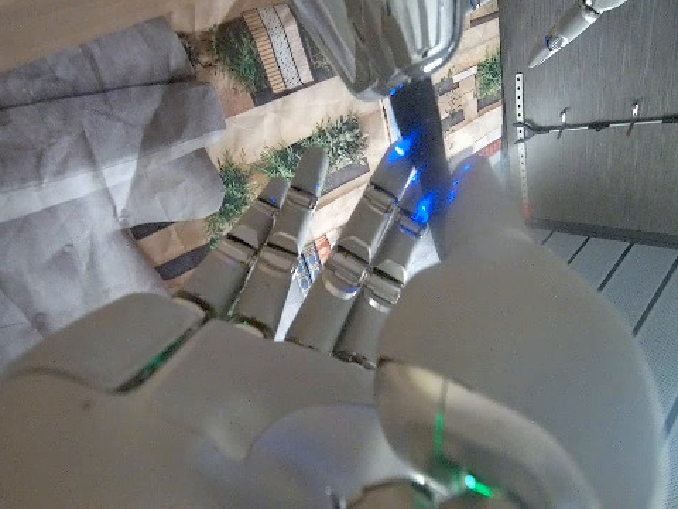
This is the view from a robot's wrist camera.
Where along the depth axis is the surface at <164, 229>, counting from the camera?
Answer: about 20.6 inches
Report the point-to-point distance between the surface at <167, 241> and the surface at <130, 147>.
Answer: about 5.7 inches
Find the distance between the surface at <584, 181> and the camera.
Answer: about 75.7 inches
Estimate how far from the lens the surface at <167, 241> is.
Answer: about 20.8 inches
